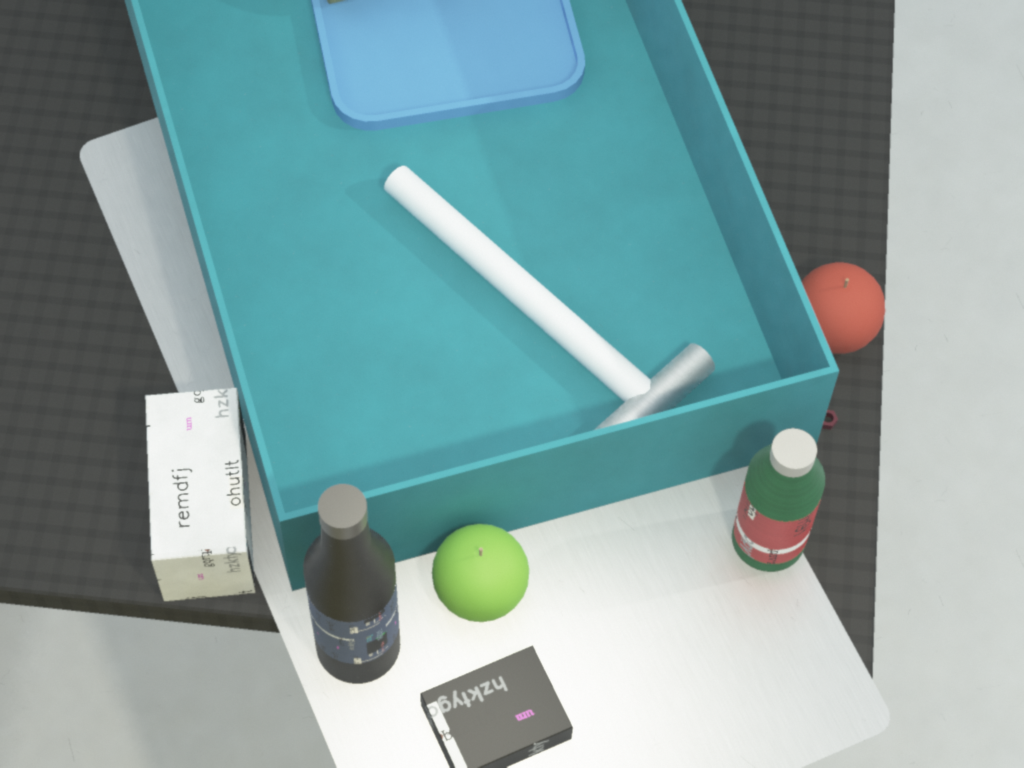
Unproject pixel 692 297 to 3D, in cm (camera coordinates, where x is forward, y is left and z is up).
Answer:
(171.6, -13.8, 6.6)

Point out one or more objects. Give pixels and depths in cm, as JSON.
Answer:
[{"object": "hammer", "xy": [553, 310], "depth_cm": 167.9}, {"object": "bottle", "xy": [352, 590], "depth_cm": 143.4}]

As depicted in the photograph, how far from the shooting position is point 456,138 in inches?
70.12

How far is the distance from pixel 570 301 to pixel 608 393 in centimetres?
8.4

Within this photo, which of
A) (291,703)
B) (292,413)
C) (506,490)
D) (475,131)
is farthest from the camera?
(291,703)

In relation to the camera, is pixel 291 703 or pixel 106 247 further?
pixel 291 703

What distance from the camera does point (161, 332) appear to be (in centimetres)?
169.7

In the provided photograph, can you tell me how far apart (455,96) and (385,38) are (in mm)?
81

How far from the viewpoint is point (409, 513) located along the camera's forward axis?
154.5 cm

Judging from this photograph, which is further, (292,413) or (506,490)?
(292,413)

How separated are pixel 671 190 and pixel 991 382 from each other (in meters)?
0.906

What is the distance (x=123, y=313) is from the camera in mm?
1704

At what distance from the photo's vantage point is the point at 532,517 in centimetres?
161.5

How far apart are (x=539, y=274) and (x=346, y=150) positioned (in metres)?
0.189

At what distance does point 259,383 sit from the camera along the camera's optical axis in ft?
5.493

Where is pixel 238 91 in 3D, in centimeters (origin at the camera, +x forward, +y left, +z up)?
(179.9, 22.0, 23.5)

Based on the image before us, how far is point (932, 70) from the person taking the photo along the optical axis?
275.3 centimetres

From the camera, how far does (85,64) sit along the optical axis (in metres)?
1.812
